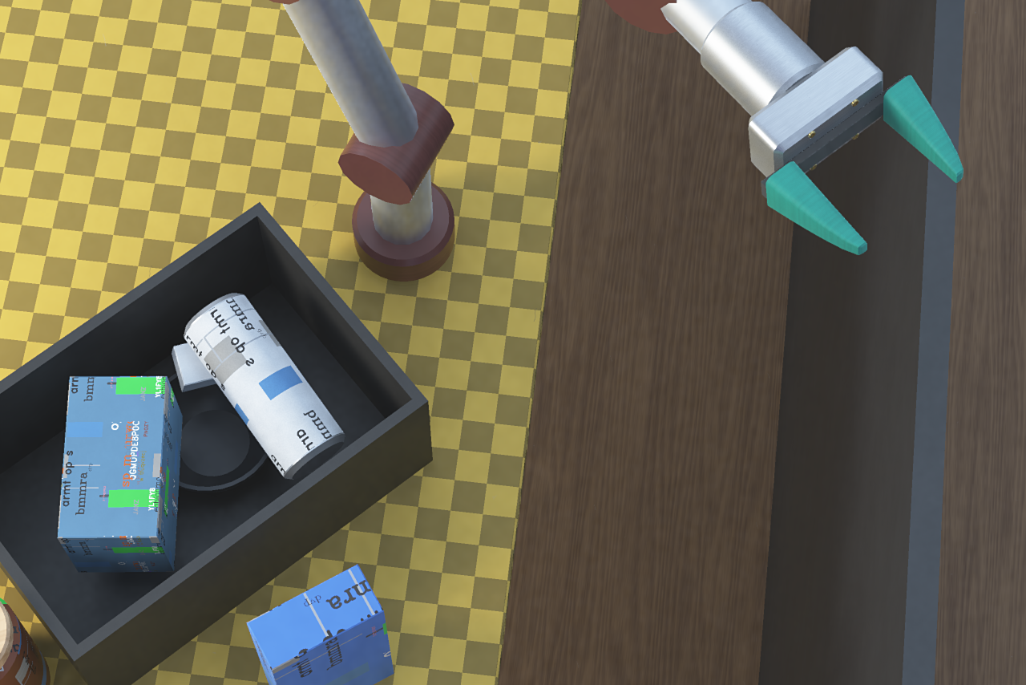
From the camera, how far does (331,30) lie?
1481 mm

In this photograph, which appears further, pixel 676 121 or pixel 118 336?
pixel 676 121

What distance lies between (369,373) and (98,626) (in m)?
0.27

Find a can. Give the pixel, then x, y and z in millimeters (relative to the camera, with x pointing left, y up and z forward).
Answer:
(264, 386), at (176, -31, 1592)

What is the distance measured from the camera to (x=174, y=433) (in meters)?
1.62

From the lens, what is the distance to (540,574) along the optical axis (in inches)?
98.68

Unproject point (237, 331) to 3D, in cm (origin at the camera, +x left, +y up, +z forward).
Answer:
(19.6, 0.8, 160.1)

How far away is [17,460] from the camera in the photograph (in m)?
1.68

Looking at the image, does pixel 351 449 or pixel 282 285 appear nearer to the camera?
pixel 351 449

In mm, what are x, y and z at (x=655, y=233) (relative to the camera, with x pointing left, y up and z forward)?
(-169, 129, 2674)

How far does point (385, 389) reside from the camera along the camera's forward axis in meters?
1.64

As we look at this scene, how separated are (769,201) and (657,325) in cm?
124.4

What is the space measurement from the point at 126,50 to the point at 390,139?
350 millimetres

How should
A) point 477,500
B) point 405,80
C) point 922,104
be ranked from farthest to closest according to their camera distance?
point 405,80 > point 477,500 > point 922,104

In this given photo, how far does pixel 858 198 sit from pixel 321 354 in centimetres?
53.2

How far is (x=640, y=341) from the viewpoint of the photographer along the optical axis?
2619mm

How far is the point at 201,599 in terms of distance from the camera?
5.194ft

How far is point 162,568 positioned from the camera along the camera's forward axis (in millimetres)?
1606
